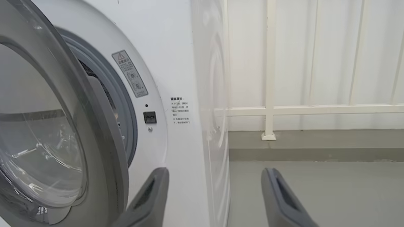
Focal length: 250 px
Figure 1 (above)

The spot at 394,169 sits 1.1 m from the camera.
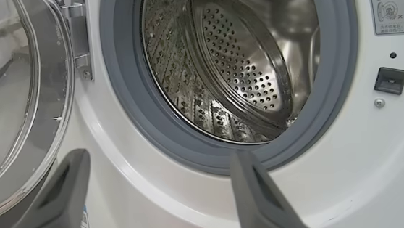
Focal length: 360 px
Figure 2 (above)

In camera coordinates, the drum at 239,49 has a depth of 0.7 m.
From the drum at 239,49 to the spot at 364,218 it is 0.4 m.
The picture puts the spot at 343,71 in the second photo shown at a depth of 0.4 m.
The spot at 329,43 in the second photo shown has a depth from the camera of 0.3 m.
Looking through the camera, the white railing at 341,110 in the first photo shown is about 1.3 m away.
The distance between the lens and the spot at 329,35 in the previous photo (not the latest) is 1.3 m.
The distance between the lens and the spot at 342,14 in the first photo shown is 1.3 m.
